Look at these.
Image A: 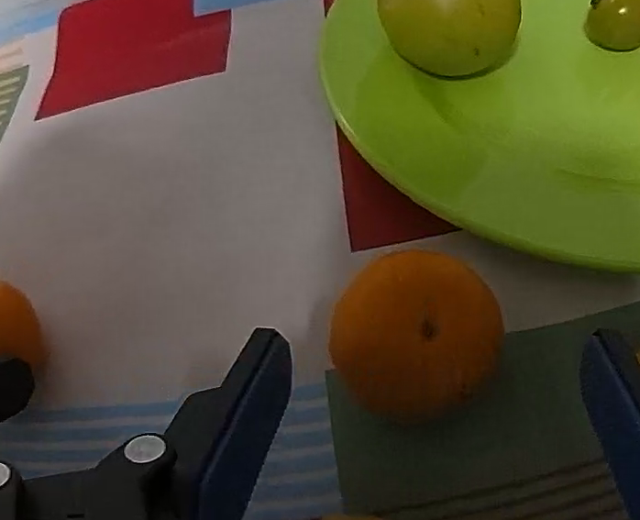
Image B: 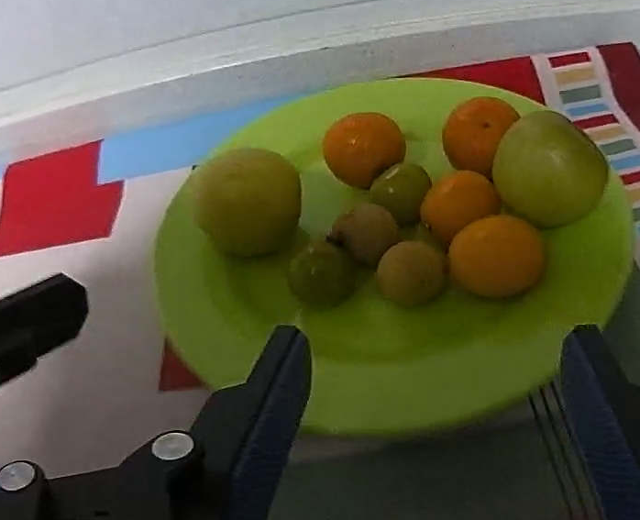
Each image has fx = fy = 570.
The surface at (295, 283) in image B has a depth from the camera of 23.4cm.
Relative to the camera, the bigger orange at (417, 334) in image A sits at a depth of 12.1cm.
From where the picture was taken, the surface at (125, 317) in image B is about 26.6cm away.
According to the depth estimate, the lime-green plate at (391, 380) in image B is 20.0cm from the camera.
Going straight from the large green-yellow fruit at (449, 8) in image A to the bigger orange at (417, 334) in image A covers 11.3cm.
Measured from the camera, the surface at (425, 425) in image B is 17.9cm away.
